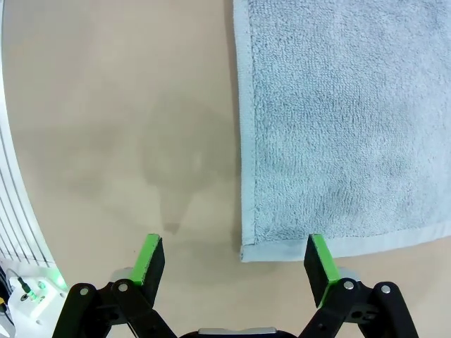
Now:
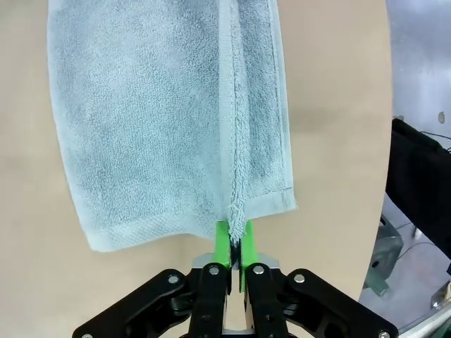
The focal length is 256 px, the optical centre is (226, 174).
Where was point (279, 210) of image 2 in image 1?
out of view
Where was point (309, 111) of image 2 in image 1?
out of view
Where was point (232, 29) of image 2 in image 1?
out of view
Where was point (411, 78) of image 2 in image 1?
out of view
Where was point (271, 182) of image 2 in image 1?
out of view
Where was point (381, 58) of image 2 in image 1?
out of view
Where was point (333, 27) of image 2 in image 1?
out of view
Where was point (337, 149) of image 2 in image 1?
out of view
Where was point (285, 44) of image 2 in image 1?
out of view
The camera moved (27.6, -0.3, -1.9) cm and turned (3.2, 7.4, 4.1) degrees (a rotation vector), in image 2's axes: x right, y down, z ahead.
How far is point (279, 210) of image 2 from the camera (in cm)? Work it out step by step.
In image 1: out of view, so can't triangulate
Estimated depth ≈ 20.2 cm
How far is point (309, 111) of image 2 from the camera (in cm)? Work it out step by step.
In image 1: out of view, so can't triangulate
Estimated depth ≈ 18.1 cm
